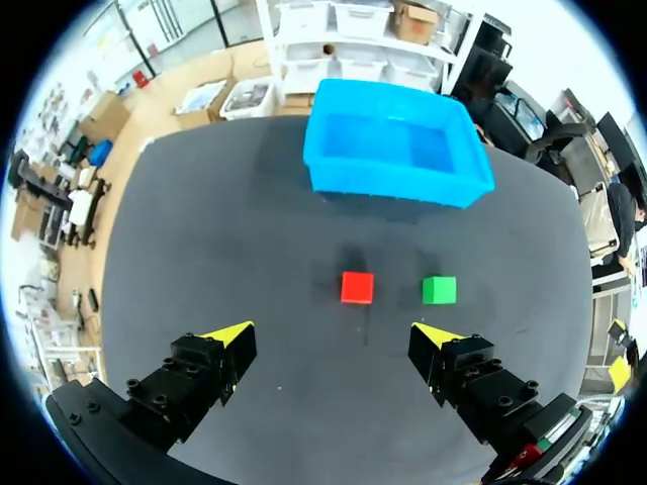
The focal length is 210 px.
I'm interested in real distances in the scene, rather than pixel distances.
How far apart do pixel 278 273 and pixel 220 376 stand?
177 mm

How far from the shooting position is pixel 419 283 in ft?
0.79

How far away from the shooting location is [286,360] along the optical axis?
0.21 m

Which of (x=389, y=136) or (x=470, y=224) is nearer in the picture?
(x=470, y=224)

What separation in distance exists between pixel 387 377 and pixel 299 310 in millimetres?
131

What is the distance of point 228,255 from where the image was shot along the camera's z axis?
0.798 feet

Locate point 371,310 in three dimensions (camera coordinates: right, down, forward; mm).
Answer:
(44, 71, 231)

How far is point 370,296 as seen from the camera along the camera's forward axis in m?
0.21

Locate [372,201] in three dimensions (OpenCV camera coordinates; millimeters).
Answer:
(51, -58, 264)

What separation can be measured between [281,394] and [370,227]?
0.757 ft

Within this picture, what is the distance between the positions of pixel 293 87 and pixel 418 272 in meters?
1.45

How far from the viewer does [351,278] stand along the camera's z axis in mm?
212

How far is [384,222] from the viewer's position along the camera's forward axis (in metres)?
0.26

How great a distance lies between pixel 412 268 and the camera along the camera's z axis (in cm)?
24.4

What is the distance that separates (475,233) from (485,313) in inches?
4.50

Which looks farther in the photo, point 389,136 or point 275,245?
point 389,136

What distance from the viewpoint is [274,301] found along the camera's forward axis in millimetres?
232

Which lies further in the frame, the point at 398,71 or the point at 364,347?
the point at 398,71

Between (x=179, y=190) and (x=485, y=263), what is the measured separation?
473 mm

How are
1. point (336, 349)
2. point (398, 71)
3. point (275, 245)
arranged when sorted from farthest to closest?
point (398, 71) → point (275, 245) → point (336, 349)

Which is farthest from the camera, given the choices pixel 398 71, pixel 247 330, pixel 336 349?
pixel 398 71

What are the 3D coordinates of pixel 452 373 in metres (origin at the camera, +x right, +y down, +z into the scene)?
(0.039, 0.041, 0.052)

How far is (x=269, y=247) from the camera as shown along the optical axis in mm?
247
